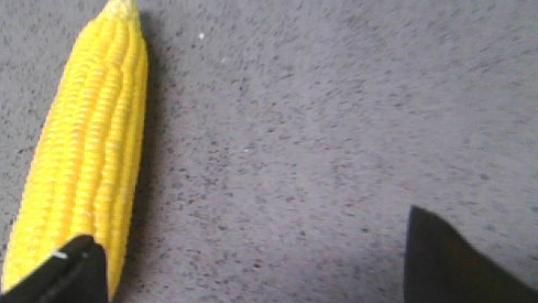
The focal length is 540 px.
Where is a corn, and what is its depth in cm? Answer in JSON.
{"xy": [81, 179], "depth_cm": 24.3}
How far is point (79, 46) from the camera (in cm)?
29.0
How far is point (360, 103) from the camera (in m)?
0.307
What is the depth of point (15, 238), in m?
0.236
